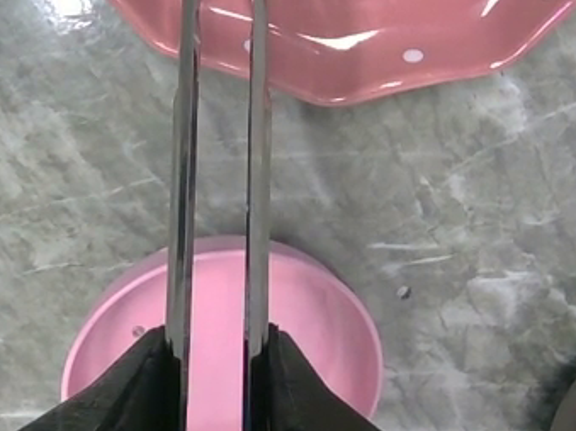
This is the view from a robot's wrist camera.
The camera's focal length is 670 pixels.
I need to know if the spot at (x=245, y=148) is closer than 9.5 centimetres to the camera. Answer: No.
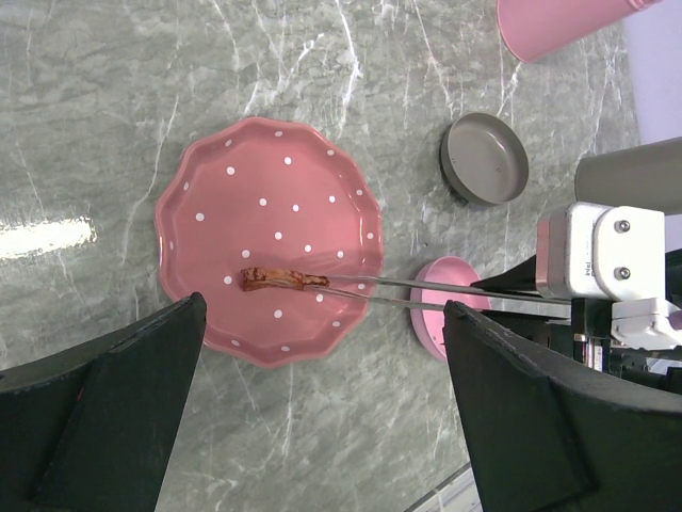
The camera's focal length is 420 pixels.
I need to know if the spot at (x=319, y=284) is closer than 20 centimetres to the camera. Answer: No.
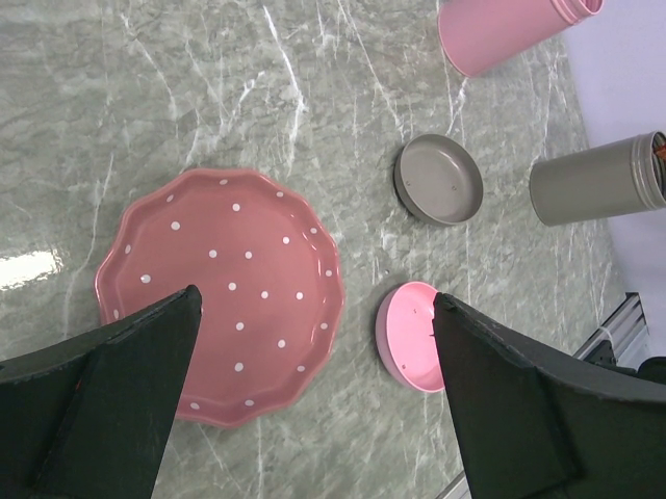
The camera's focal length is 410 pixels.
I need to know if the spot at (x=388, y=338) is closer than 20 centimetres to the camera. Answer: No.
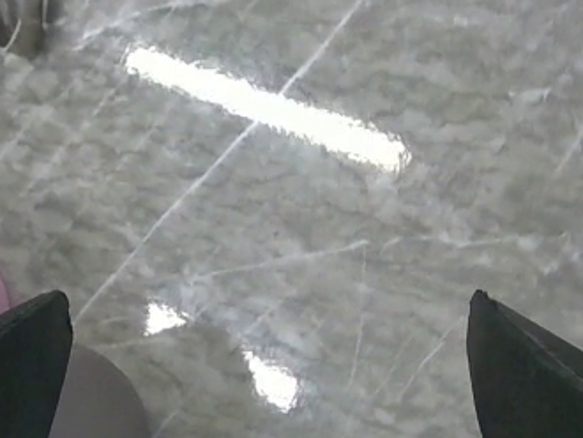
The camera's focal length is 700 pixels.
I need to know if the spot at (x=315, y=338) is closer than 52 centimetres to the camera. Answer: Yes.
